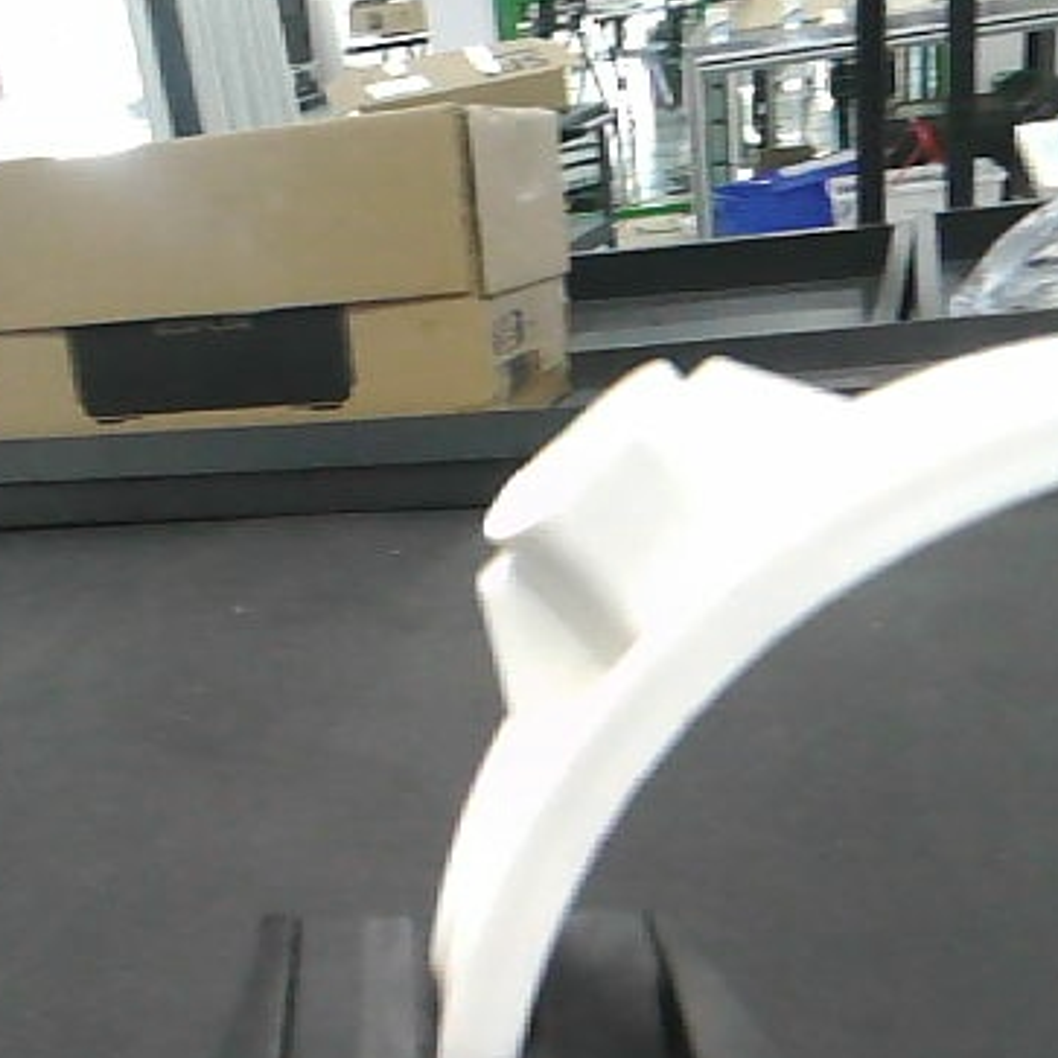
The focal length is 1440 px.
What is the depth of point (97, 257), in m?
1.117
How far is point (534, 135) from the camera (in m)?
1.143
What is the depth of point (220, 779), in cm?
80.0
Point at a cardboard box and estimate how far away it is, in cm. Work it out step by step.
Position in the image: (357, 266)
Edge pixels: (233, 136), (260, 420)
Apparent size = sqrt((260 - 233)^2 + (420 - 136)^2) = 285 px
Real size: about 21.1 cm
Depth = focal length * real size / apparent size = 1440 * 21.1 / 285 = 106.6 cm
